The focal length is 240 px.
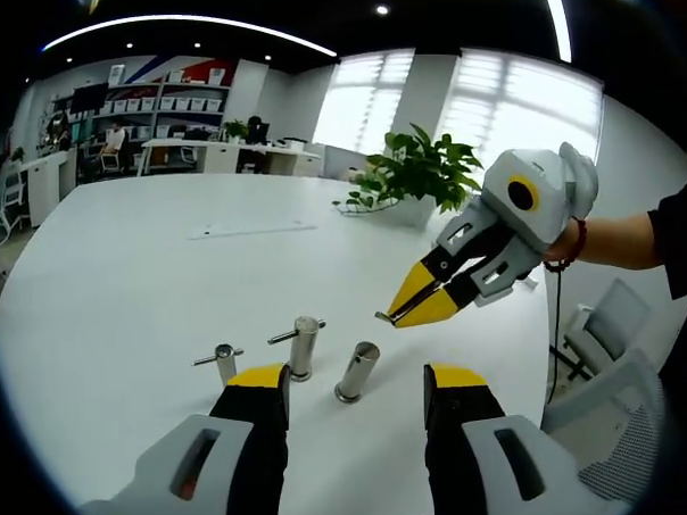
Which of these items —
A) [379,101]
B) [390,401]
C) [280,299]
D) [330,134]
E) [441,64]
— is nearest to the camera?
[390,401]

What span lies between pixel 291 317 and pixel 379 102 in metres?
3.701

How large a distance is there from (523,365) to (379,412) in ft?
0.902

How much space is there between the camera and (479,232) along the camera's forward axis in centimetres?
17.3

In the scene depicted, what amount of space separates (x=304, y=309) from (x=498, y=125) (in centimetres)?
270.3

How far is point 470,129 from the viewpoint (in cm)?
210.3

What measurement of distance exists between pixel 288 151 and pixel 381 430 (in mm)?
3479

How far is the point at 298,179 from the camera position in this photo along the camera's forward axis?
1104mm

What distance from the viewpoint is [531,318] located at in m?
0.433

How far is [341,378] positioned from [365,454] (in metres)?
0.084

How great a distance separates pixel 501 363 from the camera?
0.279 metres

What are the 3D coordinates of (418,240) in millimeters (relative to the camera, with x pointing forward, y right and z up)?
(699, 223, 52)

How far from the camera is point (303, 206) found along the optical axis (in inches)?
27.75

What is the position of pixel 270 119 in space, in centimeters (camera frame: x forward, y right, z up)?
(486.6, -175.9, 326.1)

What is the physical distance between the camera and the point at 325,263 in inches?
16.72

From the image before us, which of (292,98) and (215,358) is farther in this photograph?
(292,98)

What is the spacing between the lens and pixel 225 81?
364.7 centimetres

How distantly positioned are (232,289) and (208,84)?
5.396 meters

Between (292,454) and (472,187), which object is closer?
(292,454)

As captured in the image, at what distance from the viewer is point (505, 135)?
5.990 feet

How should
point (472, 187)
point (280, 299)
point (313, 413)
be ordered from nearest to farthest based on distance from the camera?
point (313, 413), point (280, 299), point (472, 187)

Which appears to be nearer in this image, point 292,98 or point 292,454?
point 292,454

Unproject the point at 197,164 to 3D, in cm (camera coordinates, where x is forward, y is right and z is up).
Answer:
(289.3, -216.3, 137.7)
